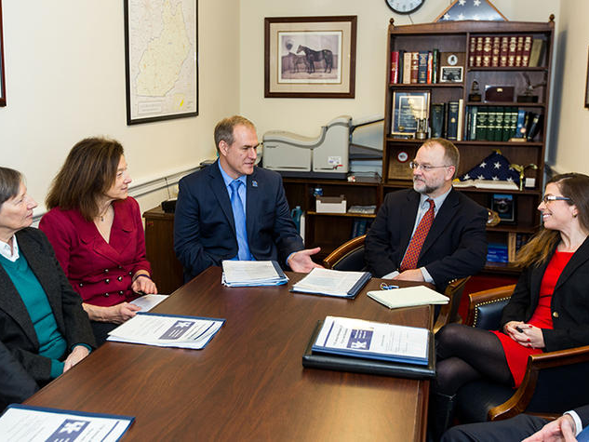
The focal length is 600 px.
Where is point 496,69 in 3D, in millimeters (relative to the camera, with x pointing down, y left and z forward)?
(-1209, -1609, 4832)

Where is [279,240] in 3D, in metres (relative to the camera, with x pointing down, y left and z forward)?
(0.11, 0.08, 3.27)

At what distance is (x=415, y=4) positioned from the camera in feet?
17.0

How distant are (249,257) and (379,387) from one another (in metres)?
1.76

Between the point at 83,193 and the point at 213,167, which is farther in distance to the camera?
the point at 213,167

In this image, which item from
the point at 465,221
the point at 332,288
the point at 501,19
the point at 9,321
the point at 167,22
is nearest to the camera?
the point at 9,321

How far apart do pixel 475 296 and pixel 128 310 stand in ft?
4.89

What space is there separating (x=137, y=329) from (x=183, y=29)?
302 cm

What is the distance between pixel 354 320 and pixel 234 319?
0.39 metres

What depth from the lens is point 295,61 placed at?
5.51m

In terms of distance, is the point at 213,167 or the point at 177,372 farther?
the point at 213,167

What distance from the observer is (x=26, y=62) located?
2704mm

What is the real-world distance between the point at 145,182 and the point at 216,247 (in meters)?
0.99

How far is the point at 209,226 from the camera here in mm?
3086

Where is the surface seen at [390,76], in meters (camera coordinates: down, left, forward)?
(-1.19, -0.79, 4.98)

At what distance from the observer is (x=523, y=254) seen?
8.78 ft

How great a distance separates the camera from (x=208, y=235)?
312cm

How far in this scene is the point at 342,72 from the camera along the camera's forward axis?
5.44 metres

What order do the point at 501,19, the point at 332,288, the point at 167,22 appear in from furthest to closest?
1. the point at 501,19
2. the point at 167,22
3. the point at 332,288

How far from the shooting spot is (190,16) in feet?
14.4

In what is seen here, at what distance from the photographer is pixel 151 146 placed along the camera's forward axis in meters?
3.99

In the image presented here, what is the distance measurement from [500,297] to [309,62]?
339 centimetres

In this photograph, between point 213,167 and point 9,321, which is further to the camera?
point 213,167
